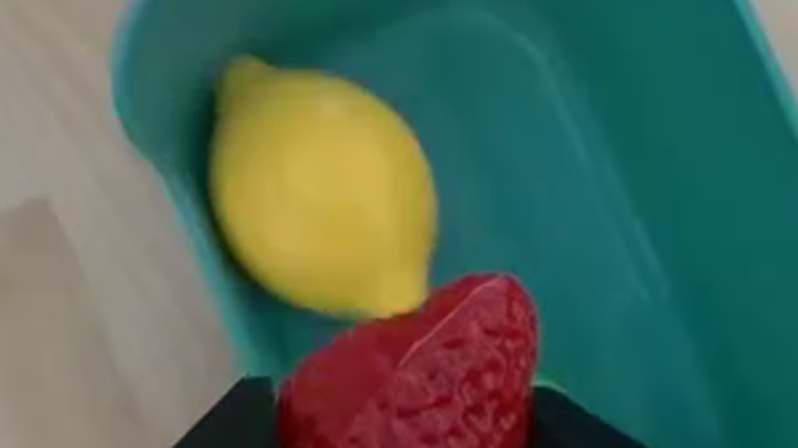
<question>Viewing this photo on a small screen that starts at the top and scrolls down, which of the yellow lemon or the teal tupperware comes into view first?</question>
<answer>The teal tupperware</answer>
<question>If sunlight bounced off a mirror at the yellow lemon and landed on the teal tupperware, which way in the frame would the reflected light travel, left or right?</question>
<answer>Right</answer>
<question>Suppose this photo were printed on window glass so it reads correctly from indoors. Seen from outdoors, is the red strawberry at (401, 412) to the left or right of the teal tupperware?</question>
<answer>Right</answer>
<question>If the red strawberry at (401, 412) and the yellow lemon were lined up directly in front of the lens without changing how far each is from it, which would be at least partly hidden, the yellow lemon or the red strawberry at (401, 412)?</question>
<answer>The yellow lemon</answer>
